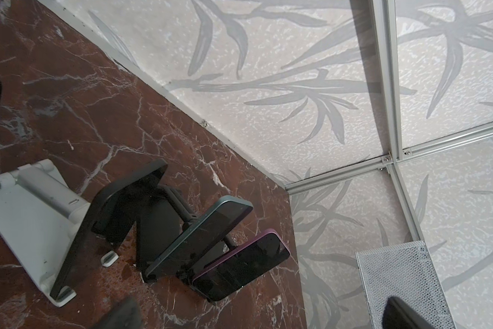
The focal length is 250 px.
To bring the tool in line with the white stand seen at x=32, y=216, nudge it left.
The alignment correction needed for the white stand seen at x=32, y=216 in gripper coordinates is 20.9 cm to the left and 5.4 cm down.
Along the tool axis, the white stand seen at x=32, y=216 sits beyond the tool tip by 13.0 cm.
